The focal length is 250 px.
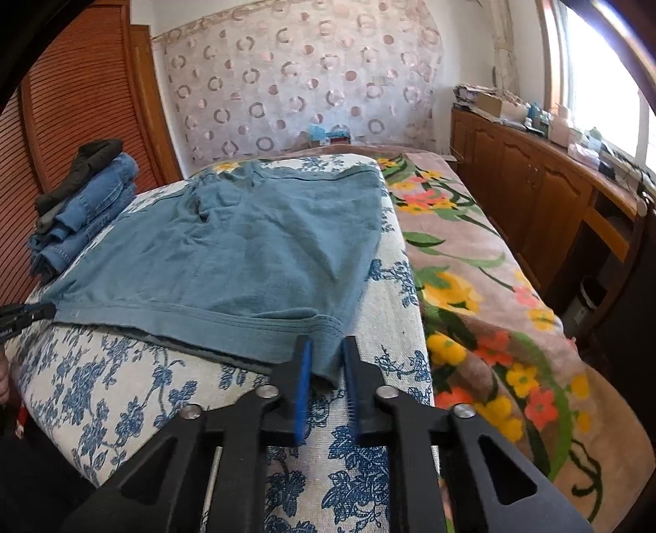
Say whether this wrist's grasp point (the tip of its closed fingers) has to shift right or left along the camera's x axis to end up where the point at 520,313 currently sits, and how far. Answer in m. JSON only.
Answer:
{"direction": "right", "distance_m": 0.450}

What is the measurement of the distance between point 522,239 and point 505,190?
1.045 feet

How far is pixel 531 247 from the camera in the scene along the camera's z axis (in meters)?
1.008

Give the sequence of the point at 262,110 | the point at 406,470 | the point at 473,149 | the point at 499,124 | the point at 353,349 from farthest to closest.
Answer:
1. the point at 262,110
2. the point at 473,149
3. the point at 499,124
4. the point at 353,349
5. the point at 406,470

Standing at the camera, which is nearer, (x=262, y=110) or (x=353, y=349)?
(x=353, y=349)

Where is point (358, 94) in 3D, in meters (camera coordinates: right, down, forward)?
(0.252, -1.475, 1.618)

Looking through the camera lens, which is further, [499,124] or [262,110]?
[262,110]

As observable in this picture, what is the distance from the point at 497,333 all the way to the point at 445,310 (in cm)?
12.6

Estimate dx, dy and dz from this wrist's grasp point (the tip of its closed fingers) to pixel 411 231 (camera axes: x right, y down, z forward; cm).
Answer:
(26.8, -18.8, 63.5)

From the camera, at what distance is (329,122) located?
1.816 meters

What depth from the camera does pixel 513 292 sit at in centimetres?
53.6

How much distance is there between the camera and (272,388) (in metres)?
0.077

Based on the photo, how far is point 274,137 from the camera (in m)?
1.907

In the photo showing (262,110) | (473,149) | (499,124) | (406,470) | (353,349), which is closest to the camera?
(406,470)

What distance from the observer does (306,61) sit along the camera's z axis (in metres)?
1.426

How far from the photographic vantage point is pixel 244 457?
5.0 centimetres

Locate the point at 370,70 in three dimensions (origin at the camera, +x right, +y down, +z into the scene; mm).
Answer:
(342, -1625, 1454)

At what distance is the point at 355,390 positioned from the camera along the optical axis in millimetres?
80

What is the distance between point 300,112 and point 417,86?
99.0 centimetres

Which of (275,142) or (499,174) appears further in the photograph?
(275,142)

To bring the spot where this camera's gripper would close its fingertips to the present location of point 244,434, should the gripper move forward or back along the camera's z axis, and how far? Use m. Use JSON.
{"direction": "back", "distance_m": 0.072}

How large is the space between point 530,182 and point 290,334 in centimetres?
143.4

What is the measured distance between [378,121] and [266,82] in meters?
0.978

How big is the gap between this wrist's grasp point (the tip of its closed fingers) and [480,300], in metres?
0.564

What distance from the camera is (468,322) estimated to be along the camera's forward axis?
1.503 ft

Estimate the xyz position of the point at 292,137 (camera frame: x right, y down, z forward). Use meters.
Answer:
(-0.285, -1.209, 1.907)
